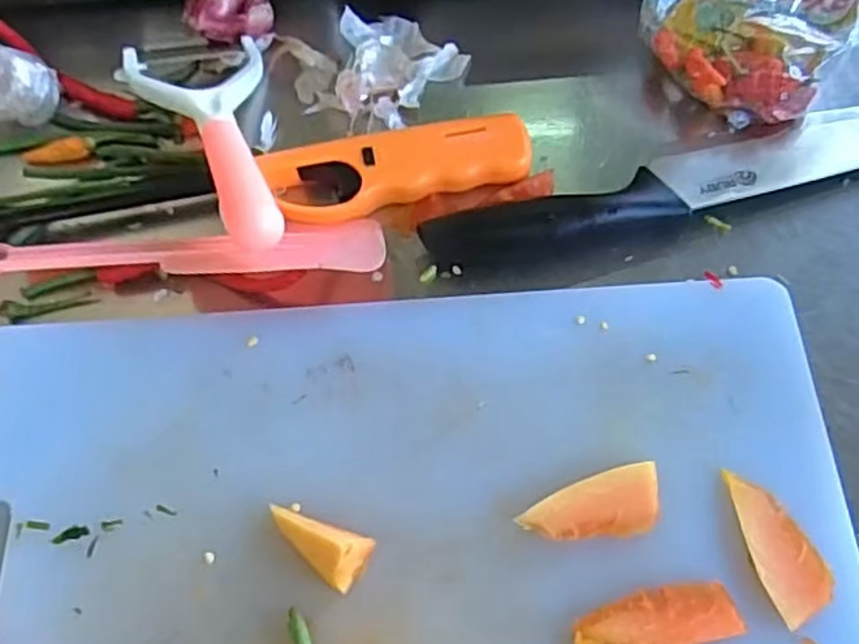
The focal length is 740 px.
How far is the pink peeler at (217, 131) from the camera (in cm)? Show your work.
Opposite edges: (246, 38), (245, 248)
Real size ≈ 9.7 cm
Apparent size = √((246 - 245)² + (248 - 38)²) = 210 px
Depth = focal length × real size / apparent size = 740 × 9.7 / 210 = 34.2 cm
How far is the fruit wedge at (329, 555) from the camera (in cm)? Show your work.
Opposite edges: (269, 511), (374, 551)
Real size ≈ 4.1 cm
Apparent size = √((374 - 269)² + (551 - 511)²) = 112 px
Depth = focal length × real size / apparent size = 740 × 4.1 / 112 = 27.1 cm
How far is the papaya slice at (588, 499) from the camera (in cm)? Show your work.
Opposite edges: (516, 523), (659, 494)
Real size ≈ 5.6 cm
Apparent size = √((659 - 516)² + (523 - 494)²) = 146 px
Depth = focal length × real size / apparent size = 740 × 5.6 / 146 = 28.4 cm
